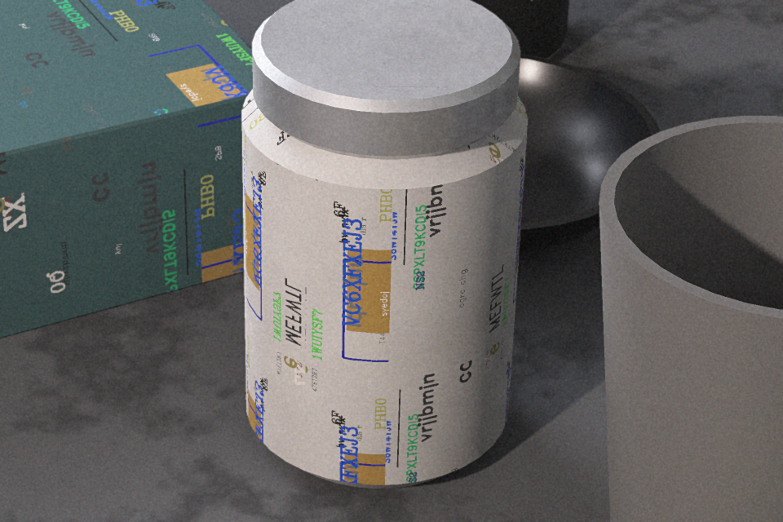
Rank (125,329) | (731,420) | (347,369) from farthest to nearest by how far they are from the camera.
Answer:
(125,329) → (347,369) → (731,420)

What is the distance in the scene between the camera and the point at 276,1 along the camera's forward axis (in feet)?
2.502

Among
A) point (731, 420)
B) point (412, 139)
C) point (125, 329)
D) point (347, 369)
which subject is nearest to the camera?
point (731, 420)

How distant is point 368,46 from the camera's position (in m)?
0.499

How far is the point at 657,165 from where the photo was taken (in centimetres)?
46.5

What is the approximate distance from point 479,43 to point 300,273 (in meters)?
0.067

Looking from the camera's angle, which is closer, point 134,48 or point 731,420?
point 731,420

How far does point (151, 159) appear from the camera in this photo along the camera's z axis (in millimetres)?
583

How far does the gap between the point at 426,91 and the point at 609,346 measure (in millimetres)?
73

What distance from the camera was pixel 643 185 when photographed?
0.463 m

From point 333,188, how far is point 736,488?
114mm

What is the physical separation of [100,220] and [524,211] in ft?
0.429

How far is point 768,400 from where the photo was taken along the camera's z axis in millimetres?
422

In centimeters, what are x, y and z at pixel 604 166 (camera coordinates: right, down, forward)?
(6.4, -2.8, 65.4)

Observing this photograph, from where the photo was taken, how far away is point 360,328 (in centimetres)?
50.6

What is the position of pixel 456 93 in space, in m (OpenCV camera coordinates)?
(0.014, -0.037, 0.482)

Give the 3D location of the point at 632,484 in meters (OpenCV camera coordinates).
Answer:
(0.051, 0.047, 0.460)

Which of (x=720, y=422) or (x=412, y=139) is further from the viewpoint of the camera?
(x=412, y=139)

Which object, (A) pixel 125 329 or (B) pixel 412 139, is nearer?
(B) pixel 412 139

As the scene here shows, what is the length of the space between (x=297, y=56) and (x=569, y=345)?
0.139 metres

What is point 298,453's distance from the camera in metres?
0.533

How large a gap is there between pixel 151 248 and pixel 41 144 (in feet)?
0.162

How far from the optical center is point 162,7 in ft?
2.069
